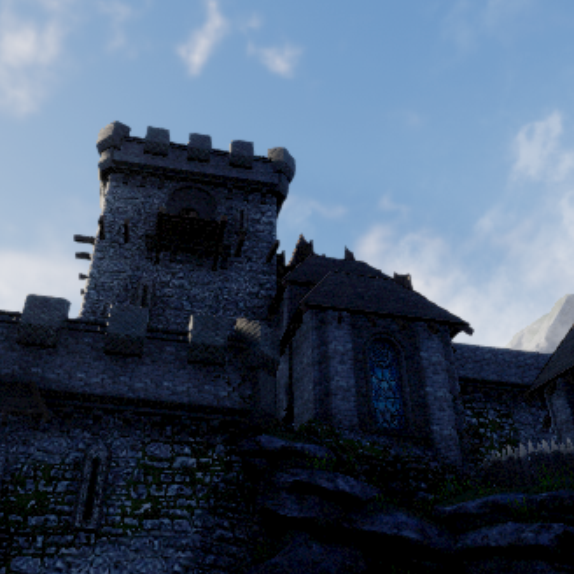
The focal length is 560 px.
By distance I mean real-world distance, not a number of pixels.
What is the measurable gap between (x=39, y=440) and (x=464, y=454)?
1509 cm

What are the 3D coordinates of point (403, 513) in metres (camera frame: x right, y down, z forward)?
(3.42, 6.89, 17.45)

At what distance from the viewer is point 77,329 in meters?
19.6

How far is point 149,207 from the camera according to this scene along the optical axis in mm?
30707

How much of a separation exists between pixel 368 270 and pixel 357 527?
15.1 metres

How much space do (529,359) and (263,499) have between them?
27.5m

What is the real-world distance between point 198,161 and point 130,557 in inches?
880

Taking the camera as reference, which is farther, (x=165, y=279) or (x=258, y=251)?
(x=258, y=251)

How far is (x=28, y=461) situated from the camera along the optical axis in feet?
56.9

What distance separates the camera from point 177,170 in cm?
3198

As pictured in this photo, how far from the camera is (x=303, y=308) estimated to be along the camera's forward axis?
2225 cm

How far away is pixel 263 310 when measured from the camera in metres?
29.1

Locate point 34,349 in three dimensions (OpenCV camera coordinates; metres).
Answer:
(-8.95, 2.19, 18.86)

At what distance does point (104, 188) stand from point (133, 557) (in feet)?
72.6

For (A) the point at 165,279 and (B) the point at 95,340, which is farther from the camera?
(A) the point at 165,279

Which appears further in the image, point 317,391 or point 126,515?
point 317,391

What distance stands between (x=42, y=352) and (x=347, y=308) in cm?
1168

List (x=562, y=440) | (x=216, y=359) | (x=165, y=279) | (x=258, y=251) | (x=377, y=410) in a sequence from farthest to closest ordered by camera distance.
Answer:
(x=258, y=251)
(x=165, y=279)
(x=562, y=440)
(x=377, y=410)
(x=216, y=359)

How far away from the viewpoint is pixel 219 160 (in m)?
33.2

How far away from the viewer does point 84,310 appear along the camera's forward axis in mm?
26538

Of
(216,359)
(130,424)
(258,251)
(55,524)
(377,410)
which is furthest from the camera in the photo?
(258,251)

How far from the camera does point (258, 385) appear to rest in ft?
66.1

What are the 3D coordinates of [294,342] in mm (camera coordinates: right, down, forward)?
(203, 2451, 24931)
